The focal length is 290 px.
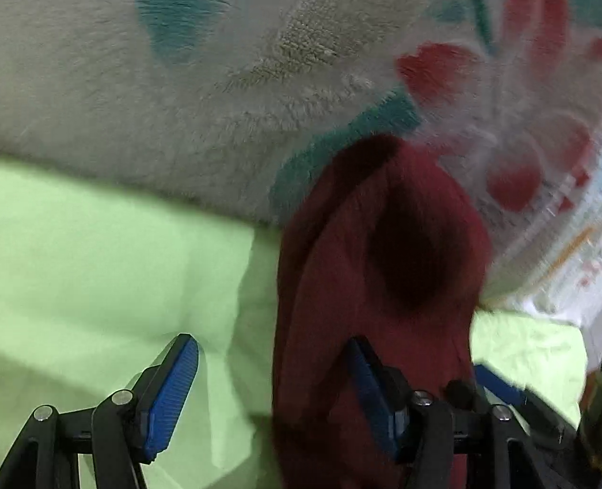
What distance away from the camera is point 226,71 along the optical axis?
72mm

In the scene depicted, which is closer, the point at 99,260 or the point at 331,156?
the point at 99,260

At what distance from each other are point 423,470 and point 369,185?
0.086 metres

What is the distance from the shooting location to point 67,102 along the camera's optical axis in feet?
0.213

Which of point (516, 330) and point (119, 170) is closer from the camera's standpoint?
point (119, 170)

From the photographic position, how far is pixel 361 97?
0.272 ft

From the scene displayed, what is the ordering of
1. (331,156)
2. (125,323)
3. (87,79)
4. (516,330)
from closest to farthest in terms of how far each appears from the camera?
(87,79) → (125,323) → (331,156) → (516,330)

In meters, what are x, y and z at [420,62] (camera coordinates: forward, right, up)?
(0.072, 0.037, 0.055)

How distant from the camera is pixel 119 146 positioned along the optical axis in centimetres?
8.5

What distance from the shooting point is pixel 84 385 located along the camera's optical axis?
6.7 cm

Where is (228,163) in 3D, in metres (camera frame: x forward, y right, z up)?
(0.100, -0.025, 0.029)

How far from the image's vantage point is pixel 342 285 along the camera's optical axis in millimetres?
105

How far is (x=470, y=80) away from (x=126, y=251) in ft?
0.426

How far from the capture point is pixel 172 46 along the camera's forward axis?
0.202 ft

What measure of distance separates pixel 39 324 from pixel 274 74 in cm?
10.8

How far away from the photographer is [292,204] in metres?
0.120

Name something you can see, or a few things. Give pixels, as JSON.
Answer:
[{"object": "maroon garment", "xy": [370, 287]}]

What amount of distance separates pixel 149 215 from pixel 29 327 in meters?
0.060
